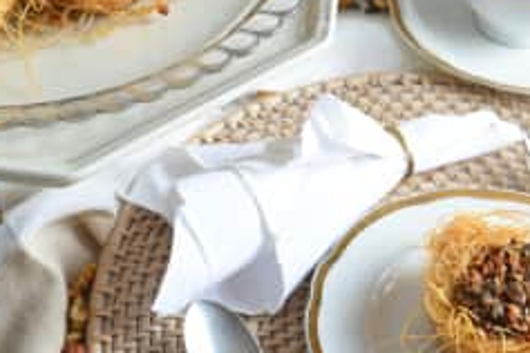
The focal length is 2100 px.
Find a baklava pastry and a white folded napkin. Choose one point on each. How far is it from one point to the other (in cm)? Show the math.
Baklava pastry: at (508, 307), depth ≈ 95.6 cm
White folded napkin: at (289, 199), depth ≈ 103.1 cm
Difference across the image ≈ 10.4 cm
Depth difference = 103.1 − 95.6 = 7.5 cm
Total distance = √(difference across the image² + depth difference²) = √(10.4² + 7.5²) = 12.8 cm
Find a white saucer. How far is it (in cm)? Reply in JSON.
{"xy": [508, 65], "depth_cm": 114.4}
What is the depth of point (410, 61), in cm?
116.6
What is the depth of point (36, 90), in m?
0.922
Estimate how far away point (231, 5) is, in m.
0.967
